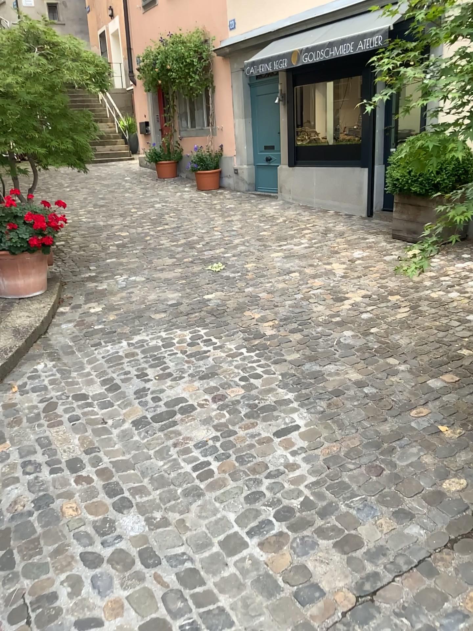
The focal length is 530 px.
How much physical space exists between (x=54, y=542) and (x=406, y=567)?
1308mm

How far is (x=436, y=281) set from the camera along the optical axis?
4.76 meters

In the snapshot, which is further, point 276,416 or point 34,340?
point 34,340

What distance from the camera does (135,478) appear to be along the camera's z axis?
2369 mm

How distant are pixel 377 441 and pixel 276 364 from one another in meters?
0.95

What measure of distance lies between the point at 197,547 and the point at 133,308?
2686 mm

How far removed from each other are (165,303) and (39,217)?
1.27 m

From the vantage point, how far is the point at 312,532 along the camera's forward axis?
2037mm

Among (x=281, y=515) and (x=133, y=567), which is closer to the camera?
(x=133, y=567)

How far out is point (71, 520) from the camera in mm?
2117

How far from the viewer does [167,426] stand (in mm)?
2766

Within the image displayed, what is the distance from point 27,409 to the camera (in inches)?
116

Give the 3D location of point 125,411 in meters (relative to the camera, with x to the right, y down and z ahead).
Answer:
(-0.61, 0.57, 2.91)

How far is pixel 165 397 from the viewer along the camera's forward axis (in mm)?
3051

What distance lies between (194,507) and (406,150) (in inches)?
65.1

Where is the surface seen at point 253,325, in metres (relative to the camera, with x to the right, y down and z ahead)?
(0.14, 0.13, 3.96)

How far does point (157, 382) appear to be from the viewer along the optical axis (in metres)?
3.22

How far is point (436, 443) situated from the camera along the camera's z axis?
2512 millimetres

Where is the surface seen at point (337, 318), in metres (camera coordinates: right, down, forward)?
(0.78, 0.07, 4.02)

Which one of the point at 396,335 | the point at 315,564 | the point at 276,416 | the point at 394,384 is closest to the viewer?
the point at 315,564

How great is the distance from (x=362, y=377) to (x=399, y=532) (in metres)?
1.23

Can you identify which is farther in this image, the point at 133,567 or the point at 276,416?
the point at 276,416

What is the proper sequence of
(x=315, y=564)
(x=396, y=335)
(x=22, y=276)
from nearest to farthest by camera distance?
(x=315, y=564)
(x=396, y=335)
(x=22, y=276)
